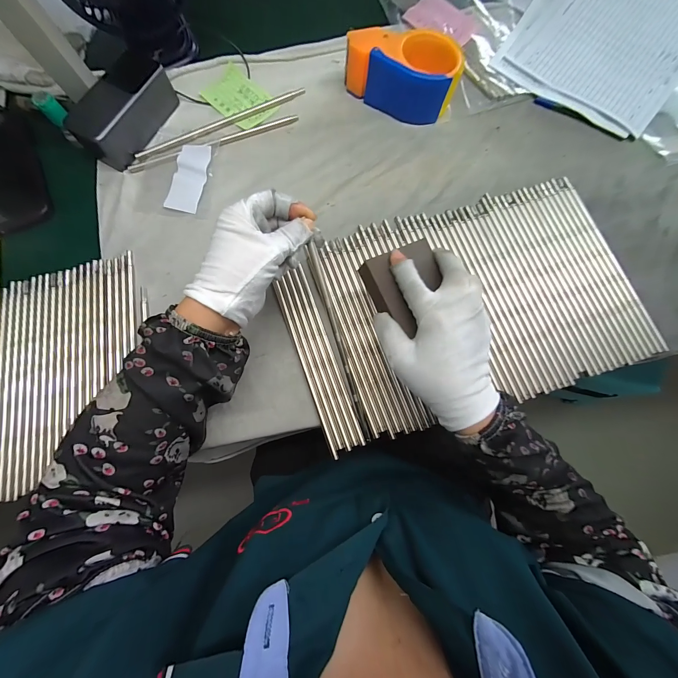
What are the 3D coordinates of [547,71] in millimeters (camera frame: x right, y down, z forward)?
(291, -374, 419)

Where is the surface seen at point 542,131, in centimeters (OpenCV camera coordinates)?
(27.5, -28.0, 40.6)

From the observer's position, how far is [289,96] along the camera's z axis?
1.362ft

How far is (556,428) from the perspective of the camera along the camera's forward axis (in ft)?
3.94

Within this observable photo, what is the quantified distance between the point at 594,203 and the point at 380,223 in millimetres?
271

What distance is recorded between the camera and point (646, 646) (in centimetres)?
16.1

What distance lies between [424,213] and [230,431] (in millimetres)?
345

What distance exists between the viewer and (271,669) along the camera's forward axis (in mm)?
146

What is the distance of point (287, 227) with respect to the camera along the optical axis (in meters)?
0.24

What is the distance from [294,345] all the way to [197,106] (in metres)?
0.36

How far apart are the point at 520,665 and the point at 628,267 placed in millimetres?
434

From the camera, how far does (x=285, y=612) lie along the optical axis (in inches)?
6.45

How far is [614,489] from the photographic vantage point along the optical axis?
3.857 feet

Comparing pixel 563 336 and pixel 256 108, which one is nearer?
pixel 563 336

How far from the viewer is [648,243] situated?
36.7 centimetres

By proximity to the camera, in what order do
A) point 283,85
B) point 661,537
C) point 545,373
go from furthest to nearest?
point 661,537
point 283,85
point 545,373

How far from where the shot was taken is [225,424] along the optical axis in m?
0.33

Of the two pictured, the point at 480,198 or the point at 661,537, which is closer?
the point at 480,198

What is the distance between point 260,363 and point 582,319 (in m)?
0.37

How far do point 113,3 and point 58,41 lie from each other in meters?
0.10

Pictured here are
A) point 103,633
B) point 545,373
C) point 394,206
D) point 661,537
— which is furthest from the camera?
point 661,537

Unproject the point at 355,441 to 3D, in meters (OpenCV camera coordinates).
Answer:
(0.017, 0.108, 0.316)
